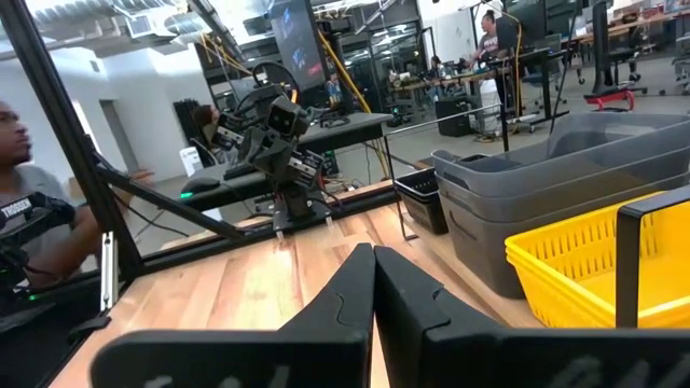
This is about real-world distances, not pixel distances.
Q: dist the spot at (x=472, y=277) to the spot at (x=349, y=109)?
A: 47.5 in.
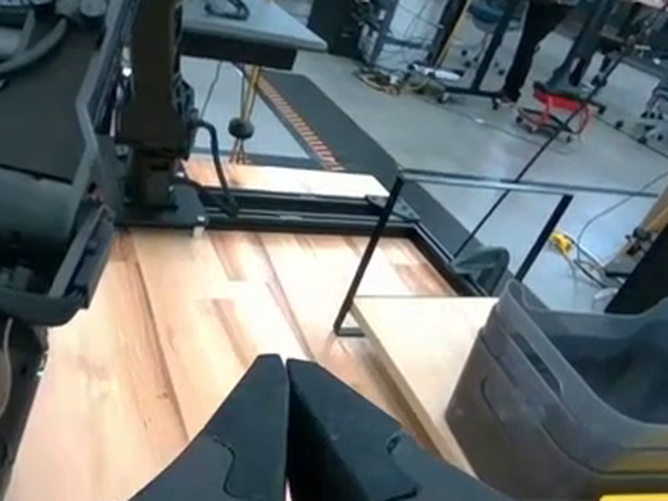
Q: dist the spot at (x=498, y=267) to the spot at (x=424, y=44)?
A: 183.2 in.
